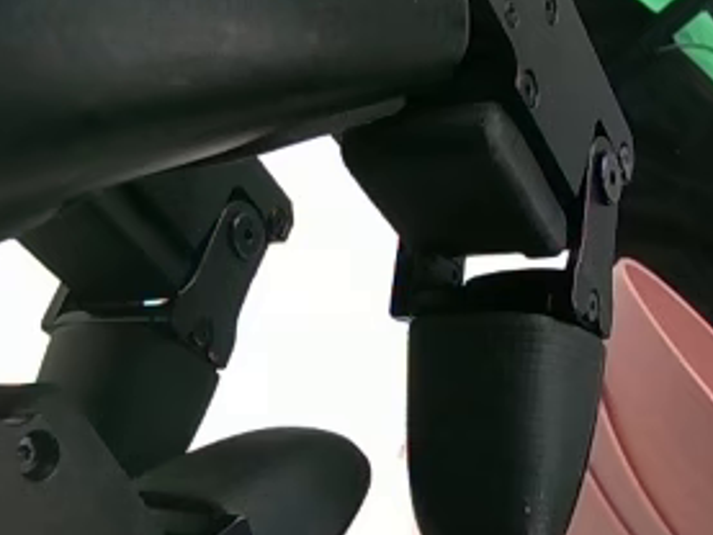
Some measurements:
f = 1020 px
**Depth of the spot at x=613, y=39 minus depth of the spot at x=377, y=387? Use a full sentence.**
From the viewpoint, the spot at x=613, y=39 is farther than the spot at x=377, y=387 by approximately 55.7 cm.

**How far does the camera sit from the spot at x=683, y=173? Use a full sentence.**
The z-distance from the camera to the spot at x=683, y=173 is 91.2 cm.

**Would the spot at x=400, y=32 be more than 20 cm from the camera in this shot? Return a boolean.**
false

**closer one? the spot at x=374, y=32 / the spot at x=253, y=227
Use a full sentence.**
Of the spot at x=374, y=32 and the spot at x=253, y=227, nearest the camera position is the spot at x=374, y=32.

